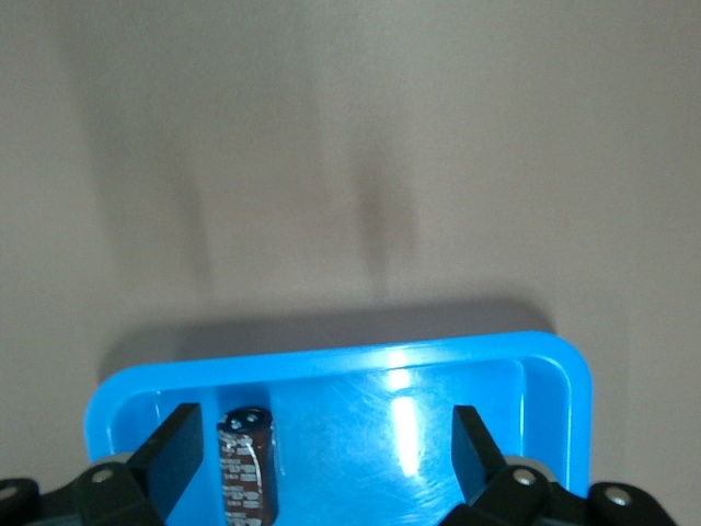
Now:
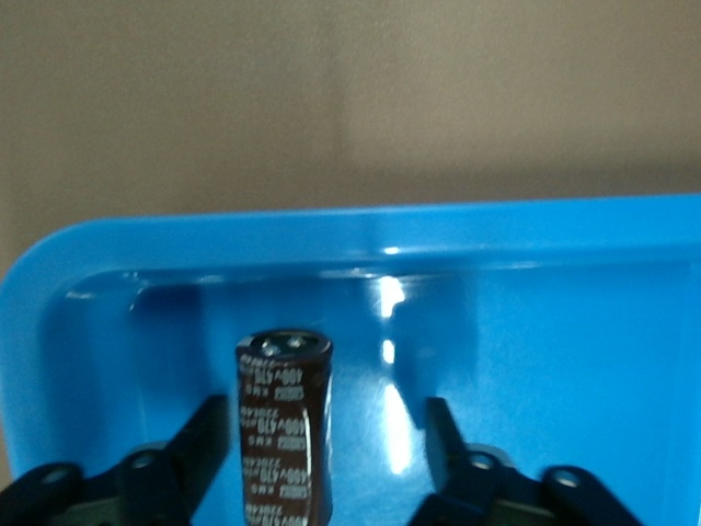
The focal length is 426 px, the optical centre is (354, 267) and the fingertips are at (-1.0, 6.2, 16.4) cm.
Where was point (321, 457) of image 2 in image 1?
[268, 484]
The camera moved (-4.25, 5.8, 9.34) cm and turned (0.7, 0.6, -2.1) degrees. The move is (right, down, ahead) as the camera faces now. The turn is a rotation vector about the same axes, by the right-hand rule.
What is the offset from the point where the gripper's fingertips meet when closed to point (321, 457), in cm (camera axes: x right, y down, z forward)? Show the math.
Same point in image 1: (268, 484)
Lens distortion: small
With the camera's turn undone = (268, 484) rotated by (-0.7, -0.6, 2.1) degrees = (255, 488)
Disparity in x = 255 - 321 = -66 px
Pixels from centre = 255 - 354 = -99 px
Depth = (focal length × move right - pixels from centre × move ahead) / disparity = (426 × (-4.25) - (-99) × 9.34) / (-66) = (-1810.5 - (-924.66)) / (-66) = -885.84 / (-66) = 13.4 cm
Right of the camera = (x - centre x) × depth / focal length = (321 - 354) × 13.4 / 426 = -1.0 cm
Down from the camera = (y - centre y) × depth / focal length = (457 - 267) × 13.4 / 426 = 6.0 cm
From the fingertips = (right, down, depth) - fingertips = (-1.0, 6.0, 13.4) - (-1.0, 6.2, 16.4) = (0.0, -0.2, -3.0) cm
If I closed now, would that point be between the fingertips? maybe
